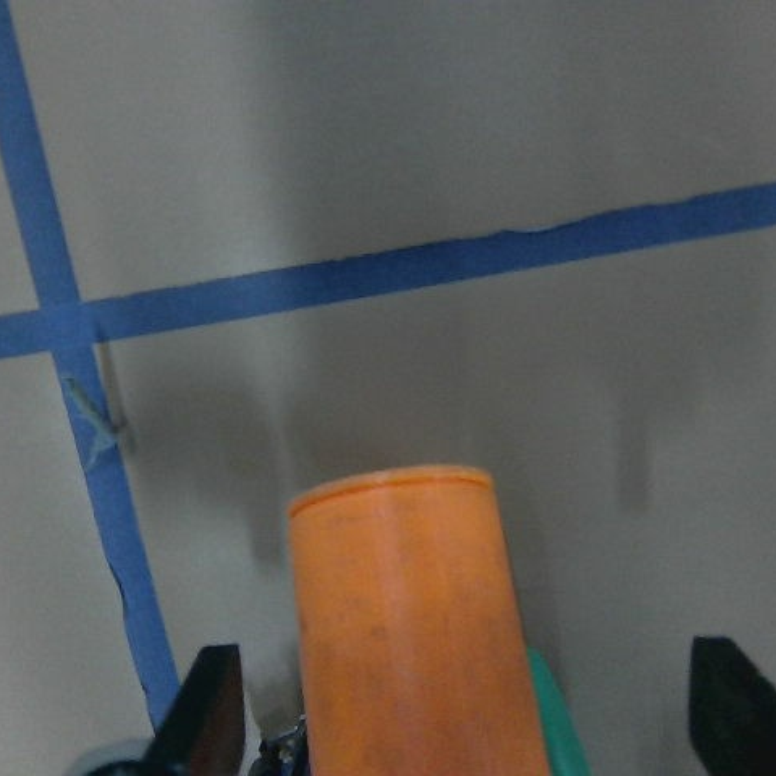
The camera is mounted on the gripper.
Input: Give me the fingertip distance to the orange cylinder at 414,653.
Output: My estimate: 3.0 cm.
